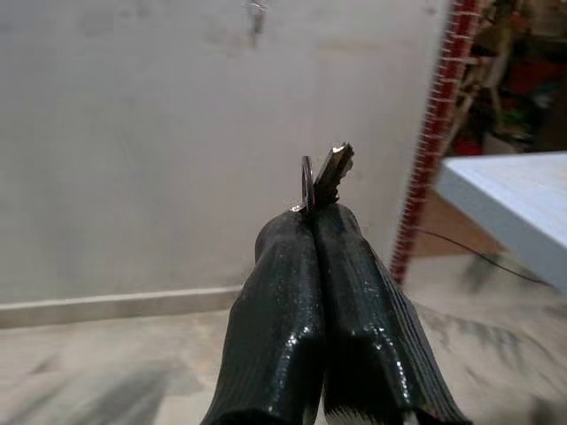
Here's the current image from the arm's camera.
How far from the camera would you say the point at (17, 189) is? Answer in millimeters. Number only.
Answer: 913
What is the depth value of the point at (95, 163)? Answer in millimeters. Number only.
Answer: 915
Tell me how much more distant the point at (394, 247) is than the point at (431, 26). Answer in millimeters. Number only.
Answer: 293
